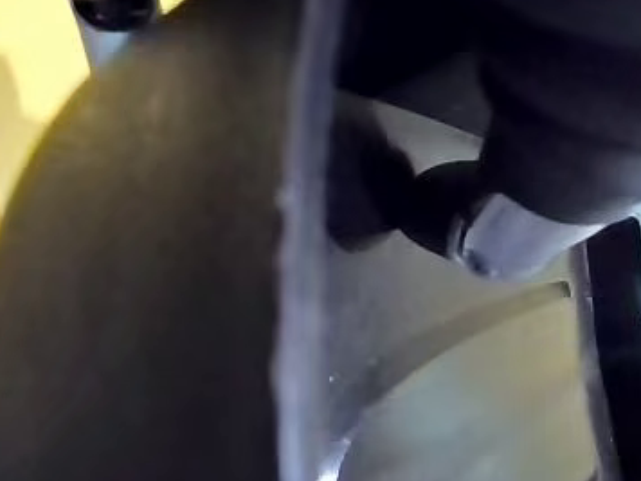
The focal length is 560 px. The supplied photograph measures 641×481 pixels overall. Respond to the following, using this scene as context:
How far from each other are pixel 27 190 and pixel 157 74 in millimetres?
24

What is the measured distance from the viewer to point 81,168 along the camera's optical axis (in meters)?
0.070

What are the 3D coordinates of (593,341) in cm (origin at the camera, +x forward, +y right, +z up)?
(22.8, 10.8, -4.1)

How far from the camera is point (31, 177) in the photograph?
0.074 metres

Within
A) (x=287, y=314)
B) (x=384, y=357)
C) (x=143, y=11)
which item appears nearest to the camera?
(x=287, y=314)

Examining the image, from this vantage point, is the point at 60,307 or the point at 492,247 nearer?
the point at 60,307

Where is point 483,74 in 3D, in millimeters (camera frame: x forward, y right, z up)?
(79, 22, 22)

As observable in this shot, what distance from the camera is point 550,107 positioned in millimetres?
76

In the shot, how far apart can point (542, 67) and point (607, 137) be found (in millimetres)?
14

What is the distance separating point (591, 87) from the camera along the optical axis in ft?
0.234

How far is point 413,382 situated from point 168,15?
9.2 centimetres

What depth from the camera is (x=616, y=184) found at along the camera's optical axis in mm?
85

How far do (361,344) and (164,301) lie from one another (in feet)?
0.191

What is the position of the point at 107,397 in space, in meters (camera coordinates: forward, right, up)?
(0.058, -0.023, -0.017)

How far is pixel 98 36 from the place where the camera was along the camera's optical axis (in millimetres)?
107

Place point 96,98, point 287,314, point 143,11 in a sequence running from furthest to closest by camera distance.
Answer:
point 143,11
point 96,98
point 287,314

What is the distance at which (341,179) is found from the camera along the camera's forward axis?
10.3 centimetres

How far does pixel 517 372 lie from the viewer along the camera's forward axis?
0.173 meters

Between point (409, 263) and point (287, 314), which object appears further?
point (409, 263)

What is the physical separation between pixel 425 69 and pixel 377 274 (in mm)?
40

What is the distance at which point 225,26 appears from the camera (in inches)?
2.50

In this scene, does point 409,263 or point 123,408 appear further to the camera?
point 409,263
